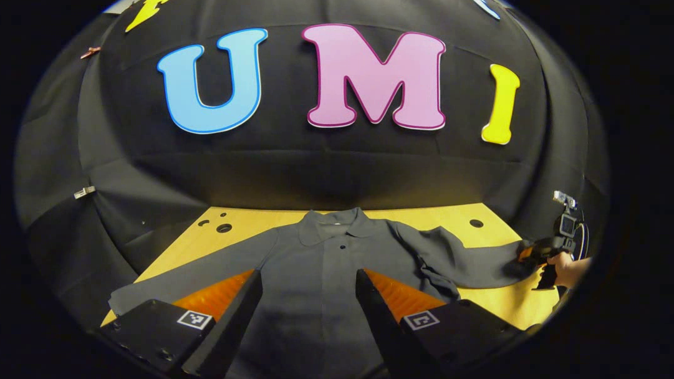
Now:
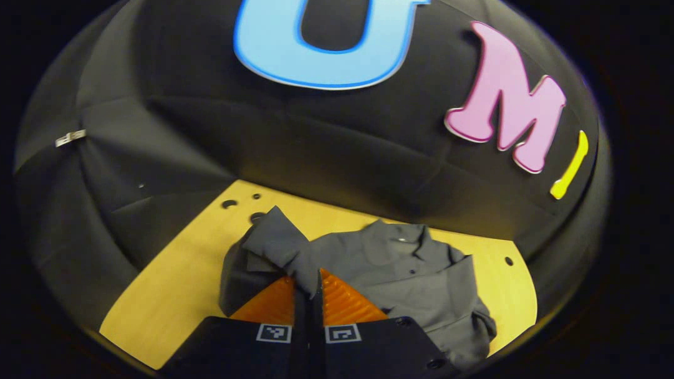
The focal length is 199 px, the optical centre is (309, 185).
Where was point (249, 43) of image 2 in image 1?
[177, 112]
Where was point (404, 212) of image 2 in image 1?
[332, 201]
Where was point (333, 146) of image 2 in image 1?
[249, 165]
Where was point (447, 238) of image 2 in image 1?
[391, 215]
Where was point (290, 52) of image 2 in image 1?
[199, 113]
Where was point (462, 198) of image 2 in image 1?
[374, 174]
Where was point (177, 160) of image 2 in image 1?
[164, 199]
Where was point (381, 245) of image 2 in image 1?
[312, 229]
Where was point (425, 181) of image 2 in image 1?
[328, 170]
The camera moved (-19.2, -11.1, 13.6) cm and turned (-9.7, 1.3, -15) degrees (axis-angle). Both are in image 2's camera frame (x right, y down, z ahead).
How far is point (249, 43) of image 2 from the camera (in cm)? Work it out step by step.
Match in image 1: (177, 112)
Lens distortion: too large to triangulate
Depth ≈ 24.8 cm
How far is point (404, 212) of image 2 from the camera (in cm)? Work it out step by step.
Match in image 1: (332, 201)
Lens distortion: too large to triangulate
Depth ≈ 47.1 cm
